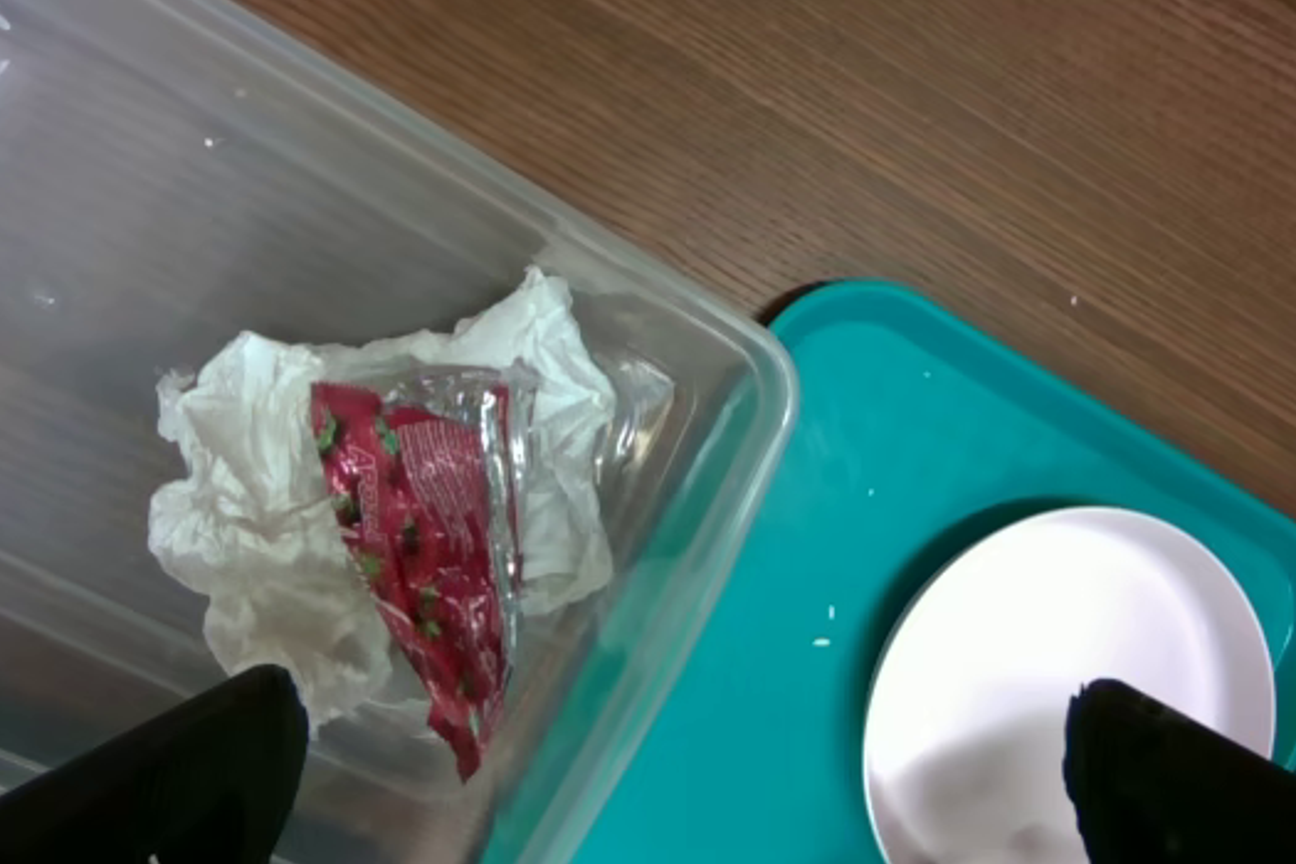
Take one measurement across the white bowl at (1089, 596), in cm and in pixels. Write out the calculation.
True span ≈ 18.2 cm
Edge pixels: (867, 804), (1235, 581)
Apparent span = √((1235 - 867)² + (804 - 581)²) = 430 px
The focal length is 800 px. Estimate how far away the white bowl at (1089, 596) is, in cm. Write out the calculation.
Depth = focal length · true span / apparent span = 800 · 18.2 / 430 = 33.9 cm
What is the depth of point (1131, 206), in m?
0.344
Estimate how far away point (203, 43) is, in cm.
27.0
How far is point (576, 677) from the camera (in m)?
0.297
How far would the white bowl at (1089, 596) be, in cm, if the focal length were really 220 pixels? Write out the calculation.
Depth = focal length · true span / apparent span = 220 · 18.2 / 430 = 9.3 cm
